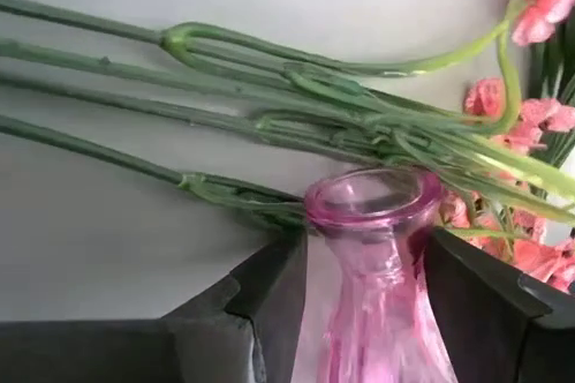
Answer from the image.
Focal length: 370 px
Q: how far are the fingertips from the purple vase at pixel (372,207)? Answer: 1.4 centimeters
